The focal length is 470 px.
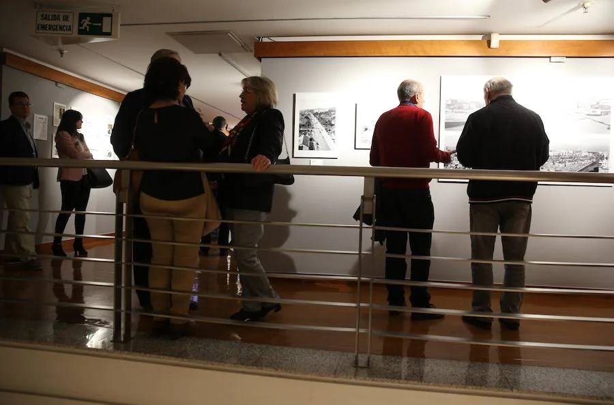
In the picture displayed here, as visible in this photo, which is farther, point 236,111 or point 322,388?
point 236,111

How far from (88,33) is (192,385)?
350 cm

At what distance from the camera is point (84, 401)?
7.77 ft

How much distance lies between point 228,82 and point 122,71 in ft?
5.04

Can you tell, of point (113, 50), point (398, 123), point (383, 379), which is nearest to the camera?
point (383, 379)

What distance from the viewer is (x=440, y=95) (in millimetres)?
4590

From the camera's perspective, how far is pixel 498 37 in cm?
441

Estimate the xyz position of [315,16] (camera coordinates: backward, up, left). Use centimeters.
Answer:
(-419, 166, -8)

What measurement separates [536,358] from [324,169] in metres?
1.48

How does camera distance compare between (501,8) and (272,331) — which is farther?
(501,8)

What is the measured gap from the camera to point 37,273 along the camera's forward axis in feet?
14.2

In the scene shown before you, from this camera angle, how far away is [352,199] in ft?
15.5

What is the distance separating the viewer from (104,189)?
820cm

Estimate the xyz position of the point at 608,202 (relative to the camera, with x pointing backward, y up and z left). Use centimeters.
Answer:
(-442, 0, -284)

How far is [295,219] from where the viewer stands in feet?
15.7

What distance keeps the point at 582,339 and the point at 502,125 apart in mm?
1364

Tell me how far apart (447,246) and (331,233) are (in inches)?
44.9

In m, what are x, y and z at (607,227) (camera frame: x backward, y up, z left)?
(-4.43, -0.24, -2.84)

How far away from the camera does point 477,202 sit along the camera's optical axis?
2.95 m

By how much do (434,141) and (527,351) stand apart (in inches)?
55.5

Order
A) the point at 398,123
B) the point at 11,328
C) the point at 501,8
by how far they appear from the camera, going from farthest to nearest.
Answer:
the point at 501,8
the point at 398,123
the point at 11,328

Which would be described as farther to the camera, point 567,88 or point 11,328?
point 567,88

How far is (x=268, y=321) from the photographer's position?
290 cm
